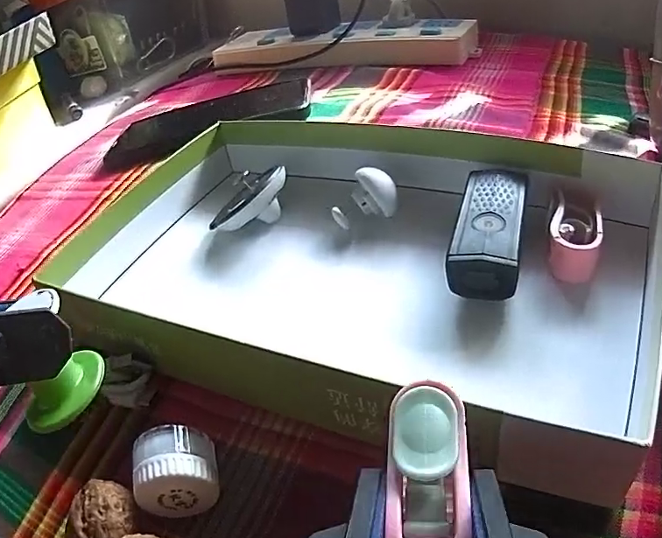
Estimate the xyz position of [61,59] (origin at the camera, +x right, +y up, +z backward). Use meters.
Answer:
(-0.367, 0.288, -0.622)

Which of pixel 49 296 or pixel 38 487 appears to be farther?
pixel 38 487

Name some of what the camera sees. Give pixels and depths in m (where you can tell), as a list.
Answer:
- small white cap (173, 459): 0.145 m
- box (652, 324)

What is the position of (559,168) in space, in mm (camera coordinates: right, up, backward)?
(100, 48, -224)

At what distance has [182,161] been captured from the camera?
28.8 cm

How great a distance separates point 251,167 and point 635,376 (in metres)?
0.238

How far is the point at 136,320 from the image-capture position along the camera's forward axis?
18.3 centimetres

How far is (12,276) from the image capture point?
306mm

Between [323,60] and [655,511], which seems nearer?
[655,511]

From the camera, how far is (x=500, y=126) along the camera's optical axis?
321 mm

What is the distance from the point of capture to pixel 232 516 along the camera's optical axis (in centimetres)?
15.3

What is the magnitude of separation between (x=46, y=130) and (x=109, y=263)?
14.91 inches

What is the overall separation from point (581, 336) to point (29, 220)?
37.7 cm

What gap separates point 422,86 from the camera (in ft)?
1.292

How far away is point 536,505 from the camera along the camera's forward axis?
0.442 ft

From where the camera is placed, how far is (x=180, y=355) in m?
0.183

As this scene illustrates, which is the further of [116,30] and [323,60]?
[116,30]

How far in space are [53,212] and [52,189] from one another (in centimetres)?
4.5
